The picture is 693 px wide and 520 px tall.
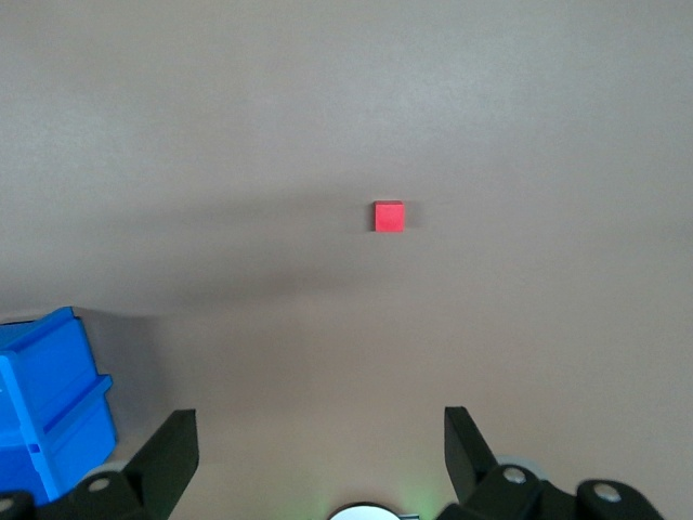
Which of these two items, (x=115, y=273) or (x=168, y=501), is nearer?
(x=168, y=501)

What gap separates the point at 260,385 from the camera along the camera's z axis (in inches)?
25.17

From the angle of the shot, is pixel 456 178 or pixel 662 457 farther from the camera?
pixel 662 457

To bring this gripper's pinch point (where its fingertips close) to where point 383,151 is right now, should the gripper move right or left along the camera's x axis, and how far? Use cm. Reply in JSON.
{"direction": "right", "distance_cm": 5.6}

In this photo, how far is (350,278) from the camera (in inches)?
23.17

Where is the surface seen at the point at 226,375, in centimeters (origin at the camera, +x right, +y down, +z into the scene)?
(-18.6, 17.3, 63.6)

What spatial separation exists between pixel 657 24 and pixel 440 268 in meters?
0.38

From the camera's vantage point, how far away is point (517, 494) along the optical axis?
97mm

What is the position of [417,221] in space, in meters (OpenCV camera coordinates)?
(0.092, -0.054, 0.564)

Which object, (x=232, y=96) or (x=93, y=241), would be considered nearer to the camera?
(x=232, y=96)

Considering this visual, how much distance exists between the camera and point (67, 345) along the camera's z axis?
0.58 meters

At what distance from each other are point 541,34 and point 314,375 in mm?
543

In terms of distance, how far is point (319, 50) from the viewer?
0.51 meters

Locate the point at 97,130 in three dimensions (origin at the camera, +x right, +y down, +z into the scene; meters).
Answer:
(-0.325, -0.170, 0.539)

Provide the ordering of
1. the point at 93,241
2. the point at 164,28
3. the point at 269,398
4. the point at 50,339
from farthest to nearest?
the point at 269,398, the point at 93,241, the point at 50,339, the point at 164,28

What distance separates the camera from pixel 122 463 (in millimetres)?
688

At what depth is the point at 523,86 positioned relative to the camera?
512 mm

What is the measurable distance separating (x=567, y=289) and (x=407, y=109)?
0.33 m

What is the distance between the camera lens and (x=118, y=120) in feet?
1.75

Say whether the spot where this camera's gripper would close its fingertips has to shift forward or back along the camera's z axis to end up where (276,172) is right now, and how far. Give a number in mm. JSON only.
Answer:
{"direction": "forward", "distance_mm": 386}

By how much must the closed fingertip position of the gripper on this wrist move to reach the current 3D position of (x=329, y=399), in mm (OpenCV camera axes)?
(-19, 151, 480)

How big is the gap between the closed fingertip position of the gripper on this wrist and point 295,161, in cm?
43.0

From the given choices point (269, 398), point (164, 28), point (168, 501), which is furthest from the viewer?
point (269, 398)

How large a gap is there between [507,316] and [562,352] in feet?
0.34

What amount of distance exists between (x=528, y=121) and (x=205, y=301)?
499mm

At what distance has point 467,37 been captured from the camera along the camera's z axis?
498mm

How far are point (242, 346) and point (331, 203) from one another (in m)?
0.25
